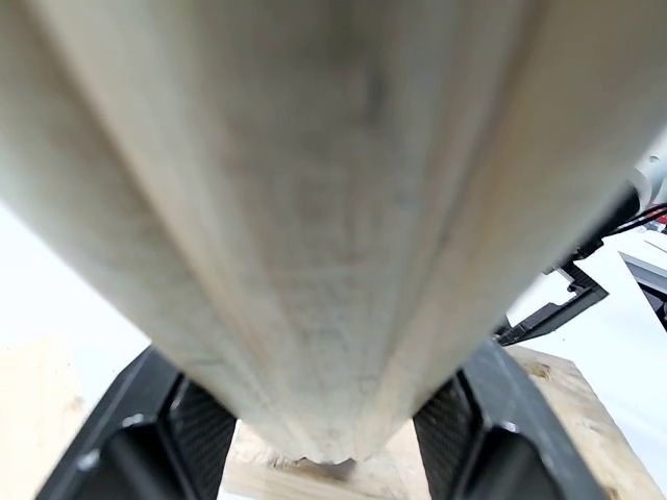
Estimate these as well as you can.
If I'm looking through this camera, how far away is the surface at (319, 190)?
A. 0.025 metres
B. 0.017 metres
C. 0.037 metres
C.
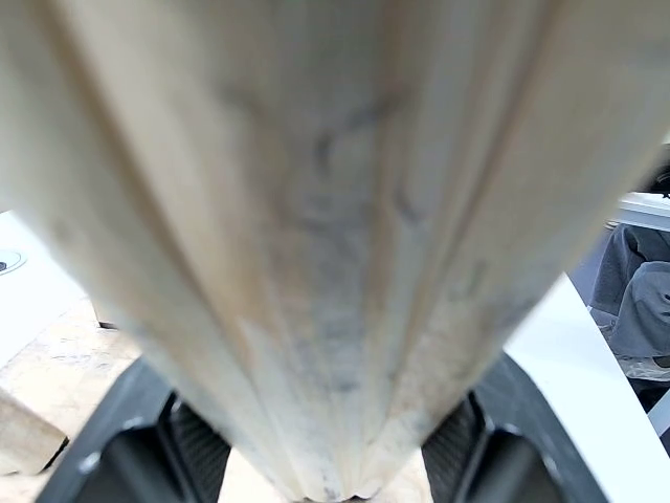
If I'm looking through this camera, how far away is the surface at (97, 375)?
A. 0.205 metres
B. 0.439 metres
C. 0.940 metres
A.
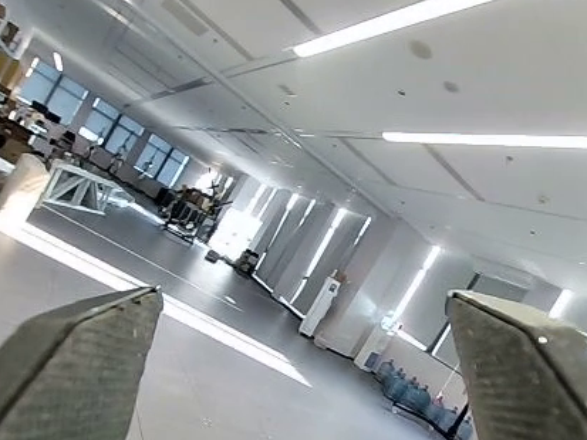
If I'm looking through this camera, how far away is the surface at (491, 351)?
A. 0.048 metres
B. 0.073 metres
B.
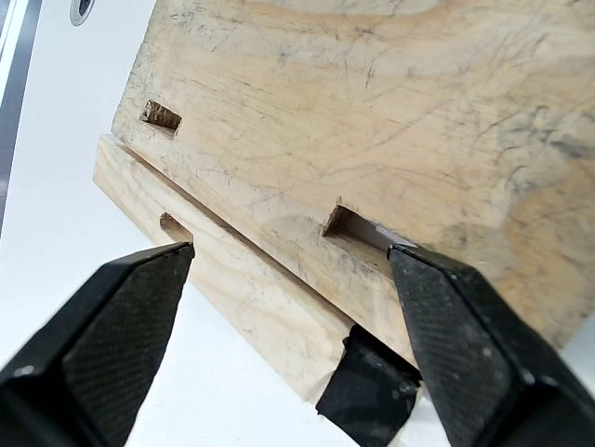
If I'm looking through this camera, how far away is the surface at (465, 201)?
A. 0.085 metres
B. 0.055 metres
A.
